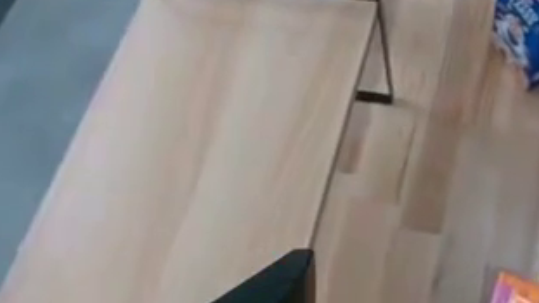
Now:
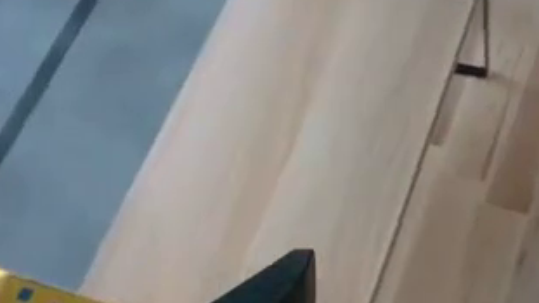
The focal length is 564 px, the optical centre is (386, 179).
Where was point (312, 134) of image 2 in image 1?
[216, 171]
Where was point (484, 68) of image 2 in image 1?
[389, 94]
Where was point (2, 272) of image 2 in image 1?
out of view
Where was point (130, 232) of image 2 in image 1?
[26, 287]
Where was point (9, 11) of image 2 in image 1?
out of view
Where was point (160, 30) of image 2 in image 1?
[63, 67]
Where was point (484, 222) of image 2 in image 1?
[398, 245]
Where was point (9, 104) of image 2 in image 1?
out of view
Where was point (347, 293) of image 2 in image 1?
out of view
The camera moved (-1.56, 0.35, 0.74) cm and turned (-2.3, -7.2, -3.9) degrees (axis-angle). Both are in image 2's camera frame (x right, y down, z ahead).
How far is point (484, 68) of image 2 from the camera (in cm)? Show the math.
Same point in image 1: (389, 94)
Lens distortion: small
Without the rotation = (389, 94) rotated by (2.3, 7.2, 3.9) degrees = (467, 73)
Parallax in x = 467 - 484 = -17 px
Pixels from centre = 467 - 386 = 81 px
Depth = (focal length * move right - pixels from centre * move ahead) / parallax = (564 * (-1.56) - 81 * 0.74) / (-17) = (-879.84 - 59.94) / (-17) = -939.78 / (-17) = 55.3 cm
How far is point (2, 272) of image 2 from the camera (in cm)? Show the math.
Same point in image 1: out of view, so can't triangulate
Depth by eye ~ 25.6 cm
